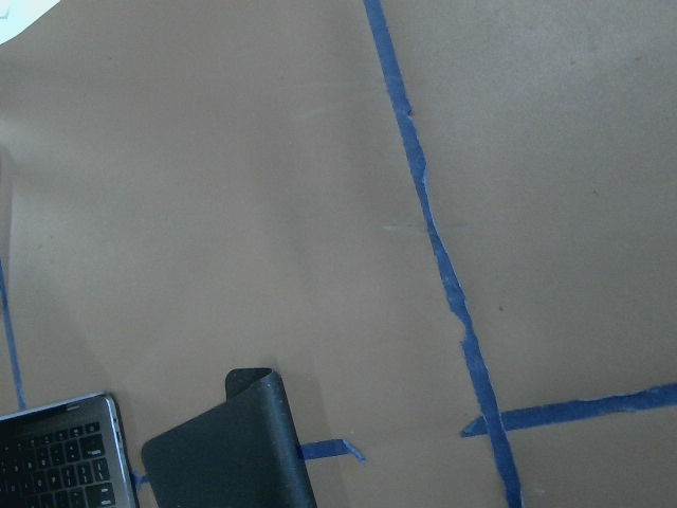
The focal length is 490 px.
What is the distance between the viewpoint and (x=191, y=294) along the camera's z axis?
0.353 meters

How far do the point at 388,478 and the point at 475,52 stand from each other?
0.814ft

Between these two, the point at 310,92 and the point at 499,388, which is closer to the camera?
the point at 499,388

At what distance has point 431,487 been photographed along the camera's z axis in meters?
0.276

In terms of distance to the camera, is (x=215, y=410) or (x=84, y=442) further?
(x=84, y=442)

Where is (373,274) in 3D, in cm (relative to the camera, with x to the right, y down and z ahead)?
(2.0, 1.3, 29.3)

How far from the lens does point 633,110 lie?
238mm

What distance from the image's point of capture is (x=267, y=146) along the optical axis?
0.328 meters

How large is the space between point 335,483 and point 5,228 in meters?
0.376

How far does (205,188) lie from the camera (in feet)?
1.147

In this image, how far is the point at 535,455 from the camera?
25.3 cm

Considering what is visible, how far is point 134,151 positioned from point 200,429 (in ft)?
0.703

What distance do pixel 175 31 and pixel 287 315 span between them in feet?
0.753

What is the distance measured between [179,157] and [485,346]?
0.250 m

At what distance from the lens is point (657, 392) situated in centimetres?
23.1

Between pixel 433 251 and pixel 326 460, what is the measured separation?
14.6 centimetres

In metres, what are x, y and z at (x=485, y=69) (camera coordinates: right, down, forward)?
(0.080, -0.100, 0.268)

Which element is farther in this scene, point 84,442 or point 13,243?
point 13,243

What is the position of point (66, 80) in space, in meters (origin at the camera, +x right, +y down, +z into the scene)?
(-0.234, -0.146, 0.416)

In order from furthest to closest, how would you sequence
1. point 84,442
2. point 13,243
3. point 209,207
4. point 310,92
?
1. point 13,243
2. point 84,442
3. point 209,207
4. point 310,92

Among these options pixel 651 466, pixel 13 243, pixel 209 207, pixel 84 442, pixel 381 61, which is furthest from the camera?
pixel 13 243

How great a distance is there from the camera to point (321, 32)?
1.024 feet

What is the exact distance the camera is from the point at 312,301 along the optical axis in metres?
0.311
